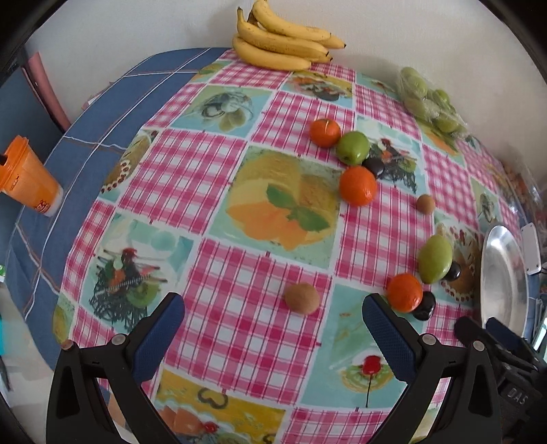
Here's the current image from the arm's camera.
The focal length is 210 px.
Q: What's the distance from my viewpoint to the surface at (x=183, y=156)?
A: 22.1 centimeters
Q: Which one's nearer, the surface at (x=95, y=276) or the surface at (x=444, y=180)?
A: the surface at (x=95, y=276)
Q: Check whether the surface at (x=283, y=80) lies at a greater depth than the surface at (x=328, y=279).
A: yep
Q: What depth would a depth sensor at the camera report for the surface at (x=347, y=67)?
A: 33.7 centimeters
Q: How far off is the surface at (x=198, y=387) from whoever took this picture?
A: 13.8 centimeters
